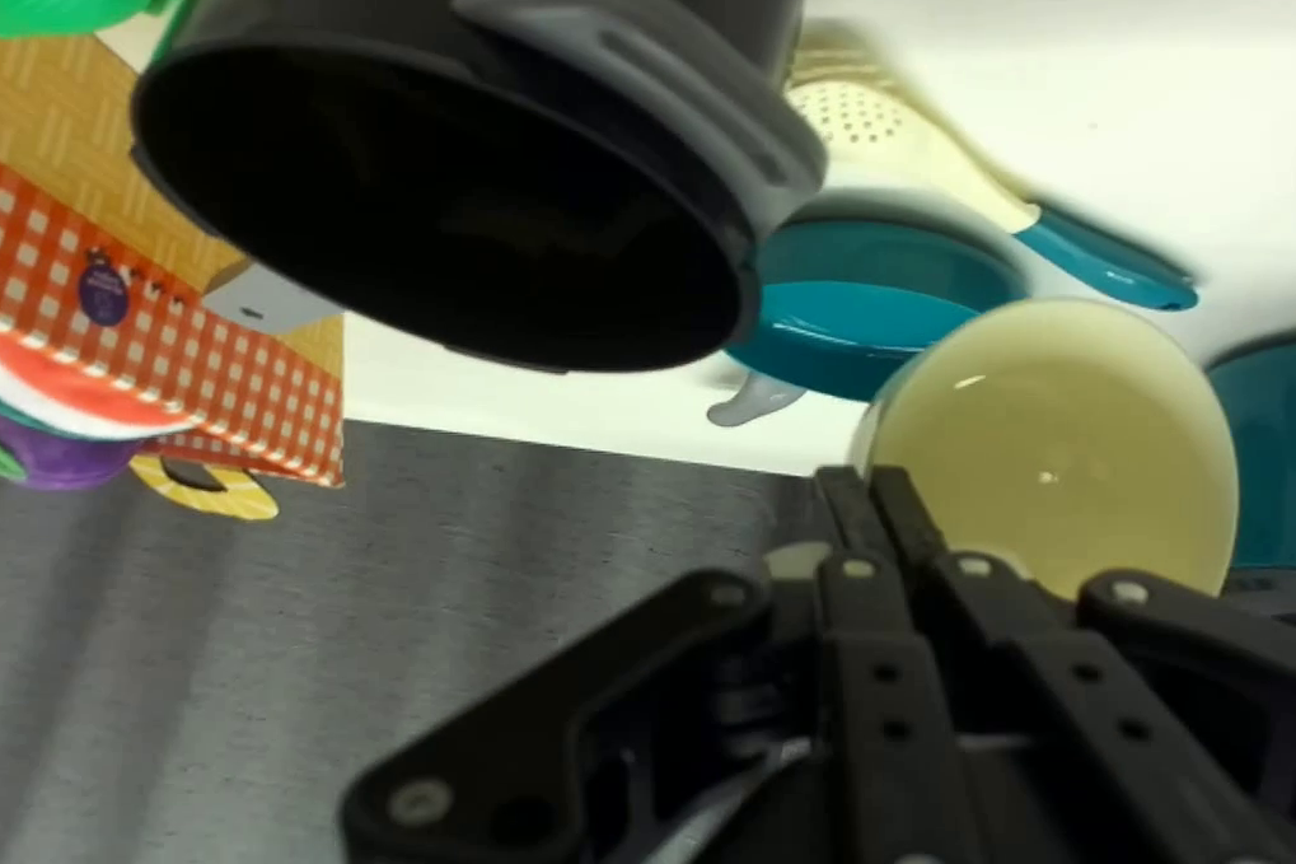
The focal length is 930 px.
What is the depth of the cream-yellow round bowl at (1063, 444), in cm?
18.4
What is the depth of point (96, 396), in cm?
30.2
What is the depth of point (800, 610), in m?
0.13
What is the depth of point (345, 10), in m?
0.12
